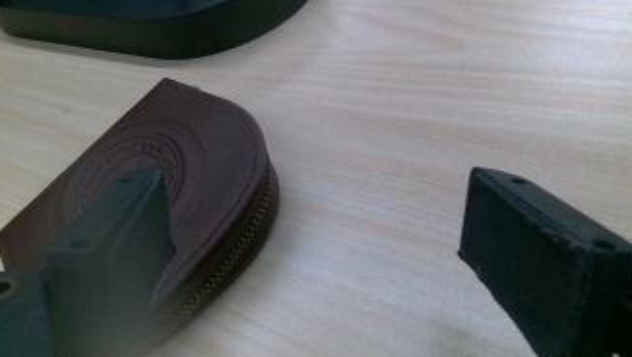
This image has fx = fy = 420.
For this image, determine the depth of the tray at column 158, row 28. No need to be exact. Somewhere near 0.22 metres.
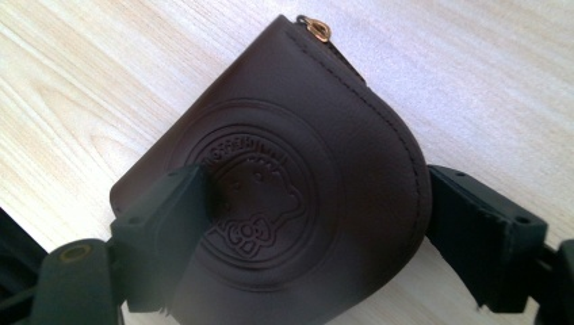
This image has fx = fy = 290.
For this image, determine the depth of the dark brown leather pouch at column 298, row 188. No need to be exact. Somewhere near 0.09 metres.
